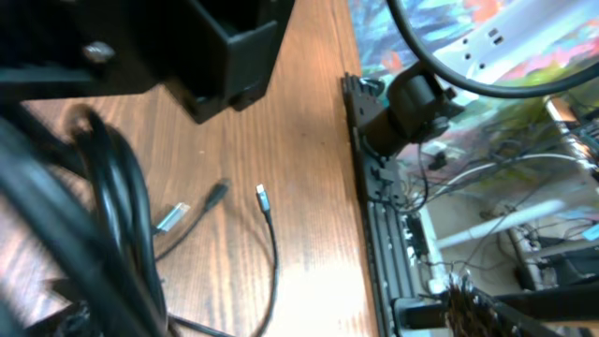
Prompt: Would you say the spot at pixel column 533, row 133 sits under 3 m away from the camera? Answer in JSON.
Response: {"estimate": true}

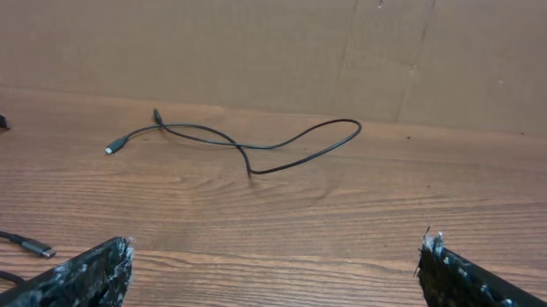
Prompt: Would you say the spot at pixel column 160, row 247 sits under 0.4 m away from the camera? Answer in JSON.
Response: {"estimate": true}

